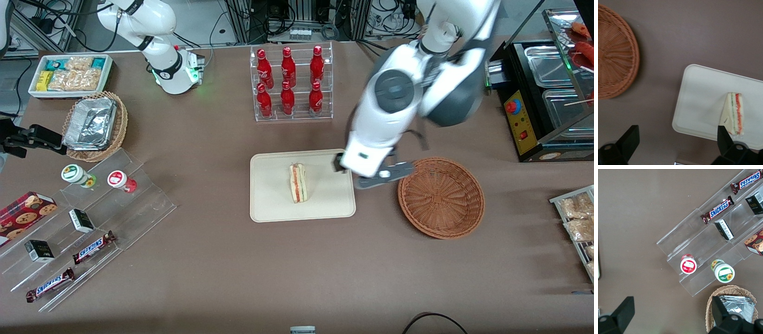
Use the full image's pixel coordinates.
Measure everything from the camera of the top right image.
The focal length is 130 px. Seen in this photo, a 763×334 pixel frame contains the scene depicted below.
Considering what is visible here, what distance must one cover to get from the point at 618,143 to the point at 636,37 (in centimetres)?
41.0

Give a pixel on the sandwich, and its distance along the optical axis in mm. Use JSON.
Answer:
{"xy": [734, 111], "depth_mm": 423}

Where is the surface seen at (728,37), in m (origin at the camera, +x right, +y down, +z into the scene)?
(0.158, -0.150, 0.434)

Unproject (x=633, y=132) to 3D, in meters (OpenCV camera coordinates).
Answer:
(-0.047, 0.049, 0.134)

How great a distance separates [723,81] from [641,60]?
11.69 inches

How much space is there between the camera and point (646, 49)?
465 millimetres

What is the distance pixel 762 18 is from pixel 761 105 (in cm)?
29.6

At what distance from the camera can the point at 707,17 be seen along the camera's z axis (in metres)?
0.43

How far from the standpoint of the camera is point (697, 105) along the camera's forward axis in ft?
1.60

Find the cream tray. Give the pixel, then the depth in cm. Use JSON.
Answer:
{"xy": [699, 99], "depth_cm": 48.4}

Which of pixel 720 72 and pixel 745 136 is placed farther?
pixel 745 136

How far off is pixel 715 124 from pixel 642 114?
281mm

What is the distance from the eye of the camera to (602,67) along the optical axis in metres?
0.48

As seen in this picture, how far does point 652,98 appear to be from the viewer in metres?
0.50

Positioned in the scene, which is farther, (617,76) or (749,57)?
(617,76)

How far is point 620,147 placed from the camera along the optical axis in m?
0.11

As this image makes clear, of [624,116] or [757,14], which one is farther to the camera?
[624,116]

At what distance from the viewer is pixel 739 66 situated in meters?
0.45

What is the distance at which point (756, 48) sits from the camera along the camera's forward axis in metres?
0.43

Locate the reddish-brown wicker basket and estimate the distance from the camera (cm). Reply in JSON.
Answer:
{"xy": [602, 51], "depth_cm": 46.5}
